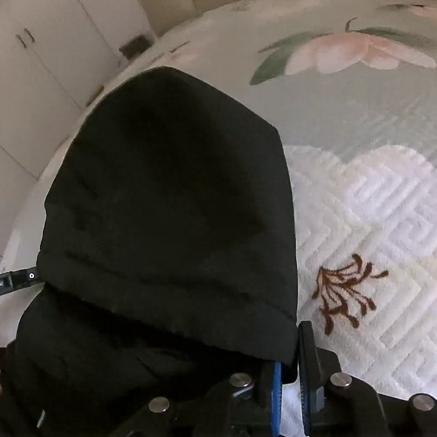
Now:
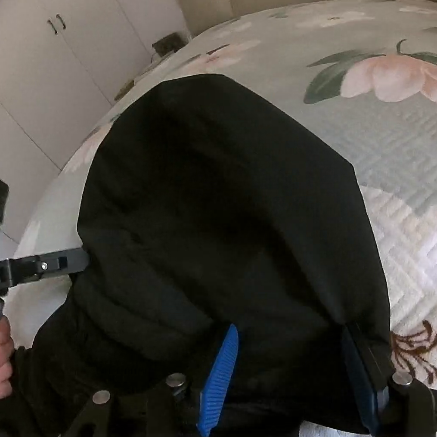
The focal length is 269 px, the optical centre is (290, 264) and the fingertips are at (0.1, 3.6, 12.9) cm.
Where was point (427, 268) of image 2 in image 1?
[354, 206]
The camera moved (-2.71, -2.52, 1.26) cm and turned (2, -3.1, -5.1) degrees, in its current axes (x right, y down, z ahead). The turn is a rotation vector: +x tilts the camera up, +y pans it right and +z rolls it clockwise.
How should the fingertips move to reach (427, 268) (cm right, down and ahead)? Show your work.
Same point in image 1: (354, 206)
Lens distortion: too large to triangulate
Depth by eye ≈ 12.9 cm
Right of the camera ≈ 7.3 cm
Down from the camera ≈ 0.2 cm
From the fingertips = (right, down, depth) - fingertips = (7.3, 0.2, 12.9) - (0.1, 3.6, 12.9) = (7.2, -3.4, 0.0) cm
Is that point where the fingertips would close? no
